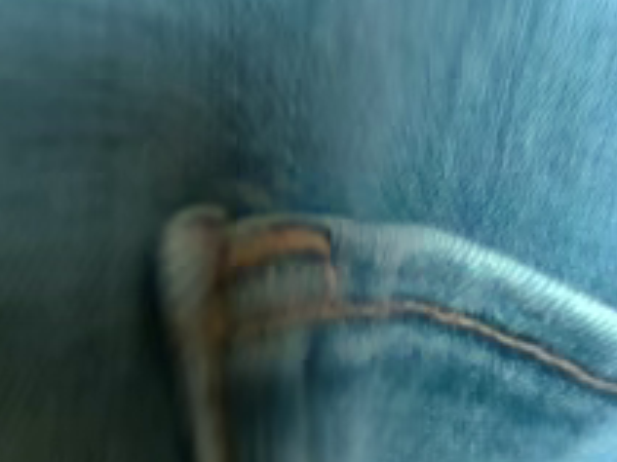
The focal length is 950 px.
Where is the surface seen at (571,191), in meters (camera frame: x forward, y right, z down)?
(0.257, 0.065, -0.009)

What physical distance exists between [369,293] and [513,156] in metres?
0.051

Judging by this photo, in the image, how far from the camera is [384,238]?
0.250 m

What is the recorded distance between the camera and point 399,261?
9.78 inches

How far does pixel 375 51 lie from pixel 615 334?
0.093 m

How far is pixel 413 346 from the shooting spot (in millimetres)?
244

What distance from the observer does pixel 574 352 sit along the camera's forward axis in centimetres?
24.8

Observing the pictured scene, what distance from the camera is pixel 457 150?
0.256 metres

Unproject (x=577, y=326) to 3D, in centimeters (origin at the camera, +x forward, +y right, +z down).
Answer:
(24.9, 6.5, 2.4)

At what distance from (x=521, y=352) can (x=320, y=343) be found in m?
0.050

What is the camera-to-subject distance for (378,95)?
256 millimetres

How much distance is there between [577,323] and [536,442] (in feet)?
0.103

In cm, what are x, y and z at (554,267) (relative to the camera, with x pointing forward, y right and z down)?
(25.4, 6.1, 1.0)

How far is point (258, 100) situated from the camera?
255 millimetres

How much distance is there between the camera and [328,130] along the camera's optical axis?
10.02 inches

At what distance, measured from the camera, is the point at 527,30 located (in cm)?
26.0
